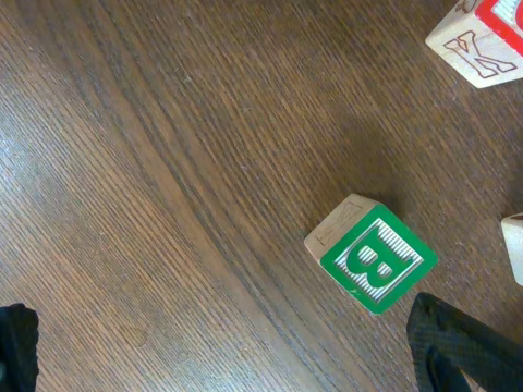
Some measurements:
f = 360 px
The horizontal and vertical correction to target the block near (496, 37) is 11.8 centimetres right and 6.8 centimetres up.
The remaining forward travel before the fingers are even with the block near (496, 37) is 8.9 centimetres.
